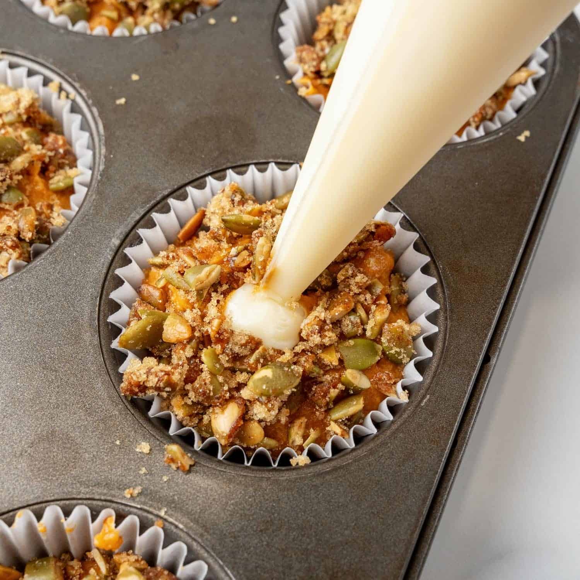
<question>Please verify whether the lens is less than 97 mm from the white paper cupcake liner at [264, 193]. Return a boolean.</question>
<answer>false</answer>
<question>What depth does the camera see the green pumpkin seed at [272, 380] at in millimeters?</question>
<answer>177</answer>
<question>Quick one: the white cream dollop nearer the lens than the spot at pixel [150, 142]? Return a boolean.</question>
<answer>true</answer>
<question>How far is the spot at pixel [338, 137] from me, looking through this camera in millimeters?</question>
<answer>142</answer>
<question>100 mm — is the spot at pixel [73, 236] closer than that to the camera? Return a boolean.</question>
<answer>false</answer>
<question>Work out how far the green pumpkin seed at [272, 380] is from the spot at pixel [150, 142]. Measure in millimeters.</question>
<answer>70</answer>
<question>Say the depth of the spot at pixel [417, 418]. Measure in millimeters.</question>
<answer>183</answer>
